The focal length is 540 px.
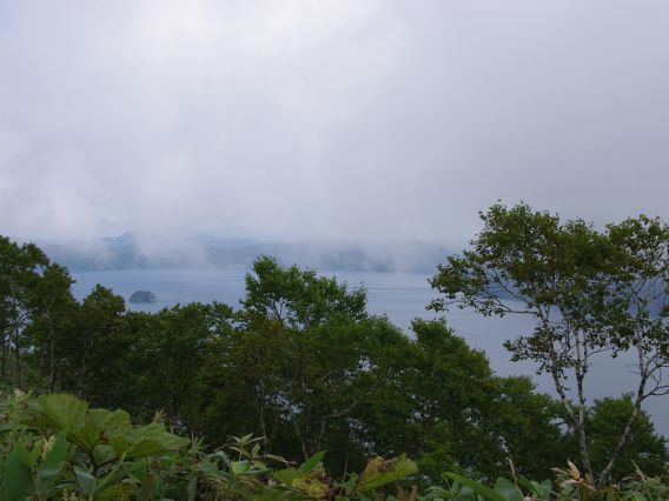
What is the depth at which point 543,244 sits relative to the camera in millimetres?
15796

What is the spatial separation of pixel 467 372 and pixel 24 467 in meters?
22.4

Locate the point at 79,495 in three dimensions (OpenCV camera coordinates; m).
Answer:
(-0.56, 0.54, 1.20)

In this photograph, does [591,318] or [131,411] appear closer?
[591,318]

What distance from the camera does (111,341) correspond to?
28329mm

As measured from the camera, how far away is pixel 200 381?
2308cm

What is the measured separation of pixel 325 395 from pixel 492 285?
8.94m

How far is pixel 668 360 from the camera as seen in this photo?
48.9 feet

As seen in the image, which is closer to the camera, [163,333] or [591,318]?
[591,318]

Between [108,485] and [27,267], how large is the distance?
3396 centimetres

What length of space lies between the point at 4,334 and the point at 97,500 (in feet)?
132

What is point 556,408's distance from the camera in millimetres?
24628

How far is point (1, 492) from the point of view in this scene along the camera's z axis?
1.05m

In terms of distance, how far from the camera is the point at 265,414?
21500mm

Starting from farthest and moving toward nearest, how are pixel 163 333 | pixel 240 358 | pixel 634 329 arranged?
1. pixel 163 333
2. pixel 240 358
3. pixel 634 329

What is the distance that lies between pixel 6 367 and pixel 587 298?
41.0m

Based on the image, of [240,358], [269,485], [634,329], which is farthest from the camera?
[240,358]

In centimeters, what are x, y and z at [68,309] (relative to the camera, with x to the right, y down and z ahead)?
(-1444, 324, 2984)

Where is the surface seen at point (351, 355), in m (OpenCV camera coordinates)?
(0.68, 4.19, 21.47)

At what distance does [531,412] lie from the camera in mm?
24086

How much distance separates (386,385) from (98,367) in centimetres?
1692

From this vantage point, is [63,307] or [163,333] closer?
[163,333]

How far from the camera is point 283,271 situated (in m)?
30.0
